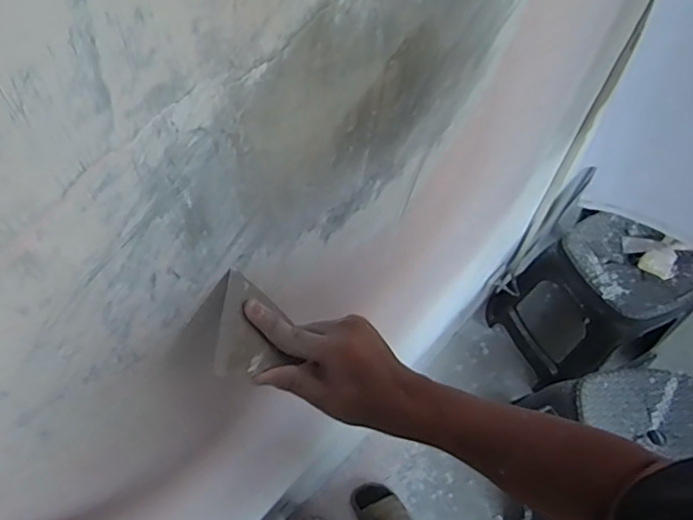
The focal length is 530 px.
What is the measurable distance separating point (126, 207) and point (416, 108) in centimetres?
26.7

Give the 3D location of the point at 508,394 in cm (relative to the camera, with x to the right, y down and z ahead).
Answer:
(47.3, 39.7, 160.6)

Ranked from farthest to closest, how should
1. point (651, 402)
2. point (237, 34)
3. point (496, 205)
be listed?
point (651, 402) > point (496, 205) > point (237, 34)

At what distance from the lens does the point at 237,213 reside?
1.043ft

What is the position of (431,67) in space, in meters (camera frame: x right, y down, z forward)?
(0.063, -0.146, 0.408)

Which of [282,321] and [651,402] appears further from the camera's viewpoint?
[651,402]

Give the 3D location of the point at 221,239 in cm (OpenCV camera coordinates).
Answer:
(-7.8, -1.3, 32.2)

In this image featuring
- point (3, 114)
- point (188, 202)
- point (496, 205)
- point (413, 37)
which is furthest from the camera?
point (496, 205)

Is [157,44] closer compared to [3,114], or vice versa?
[3,114]

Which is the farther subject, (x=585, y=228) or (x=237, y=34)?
(x=585, y=228)

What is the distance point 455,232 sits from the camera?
42.01 inches

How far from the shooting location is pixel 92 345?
282 mm

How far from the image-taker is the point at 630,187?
2.988 ft

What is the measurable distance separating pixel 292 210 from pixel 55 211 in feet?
0.605

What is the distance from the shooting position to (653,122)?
81.4cm

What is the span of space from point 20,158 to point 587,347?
4.895 ft

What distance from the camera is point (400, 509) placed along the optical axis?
141.9cm

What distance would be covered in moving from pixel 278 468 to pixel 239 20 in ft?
3.444

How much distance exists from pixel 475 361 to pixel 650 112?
1042 millimetres

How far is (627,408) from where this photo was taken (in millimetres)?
1154

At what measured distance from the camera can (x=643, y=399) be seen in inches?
45.87

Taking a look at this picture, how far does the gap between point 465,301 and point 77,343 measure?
117.4 centimetres

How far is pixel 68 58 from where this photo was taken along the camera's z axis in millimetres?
176
